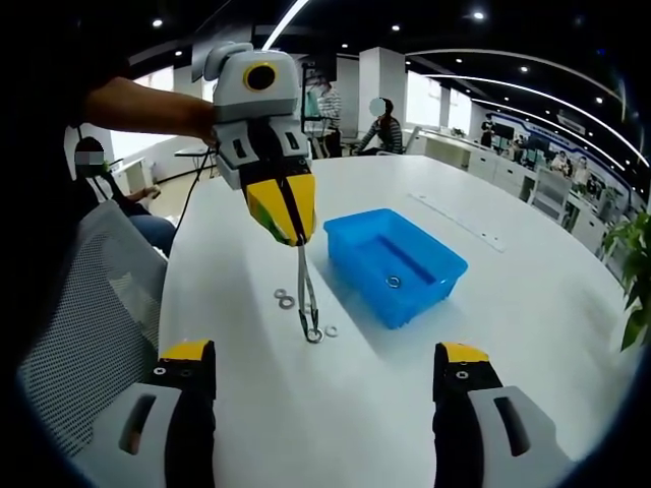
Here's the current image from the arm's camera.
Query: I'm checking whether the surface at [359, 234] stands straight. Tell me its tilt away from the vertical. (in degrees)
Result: 9°
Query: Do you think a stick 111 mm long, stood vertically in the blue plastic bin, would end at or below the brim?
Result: no
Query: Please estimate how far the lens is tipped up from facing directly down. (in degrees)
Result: 55°
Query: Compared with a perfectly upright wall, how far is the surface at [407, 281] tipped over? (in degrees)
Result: 90°
